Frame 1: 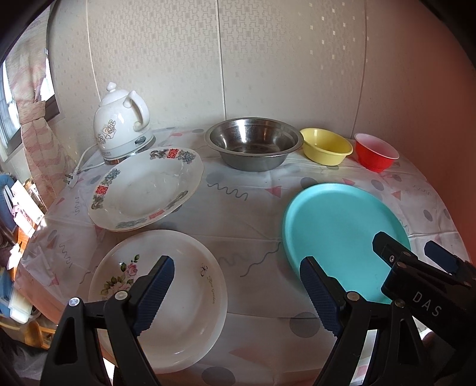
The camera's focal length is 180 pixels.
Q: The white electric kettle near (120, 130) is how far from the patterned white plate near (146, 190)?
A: Around 0.180 meters
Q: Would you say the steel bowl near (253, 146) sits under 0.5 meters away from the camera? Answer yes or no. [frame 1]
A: Yes
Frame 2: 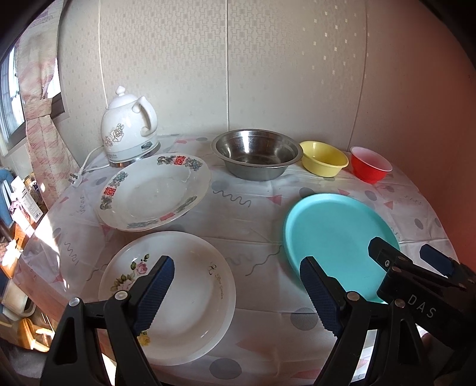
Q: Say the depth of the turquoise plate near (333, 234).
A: Around 0.242 meters
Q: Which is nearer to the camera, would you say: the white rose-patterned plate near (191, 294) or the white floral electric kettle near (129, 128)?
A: The white rose-patterned plate
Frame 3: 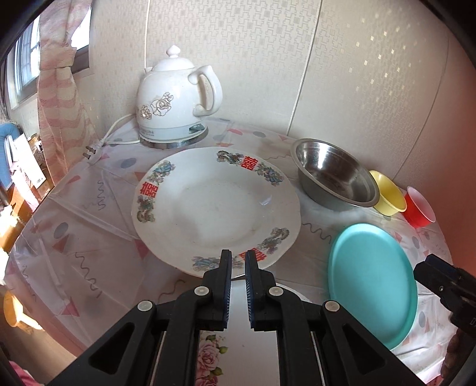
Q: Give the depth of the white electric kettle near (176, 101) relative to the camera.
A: Around 0.258 meters
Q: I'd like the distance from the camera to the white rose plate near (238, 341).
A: Around 0.136 meters
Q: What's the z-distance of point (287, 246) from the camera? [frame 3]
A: Around 0.175 meters
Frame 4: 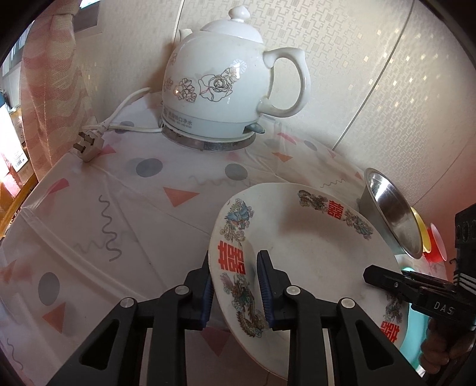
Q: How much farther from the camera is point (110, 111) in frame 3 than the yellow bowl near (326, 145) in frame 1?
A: 0.073 meters
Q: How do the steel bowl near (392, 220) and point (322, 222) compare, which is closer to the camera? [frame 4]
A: Point (322, 222)
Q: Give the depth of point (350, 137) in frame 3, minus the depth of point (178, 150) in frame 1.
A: 0.079 meters
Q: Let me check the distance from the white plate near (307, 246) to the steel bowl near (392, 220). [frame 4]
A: Around 0.256 meters
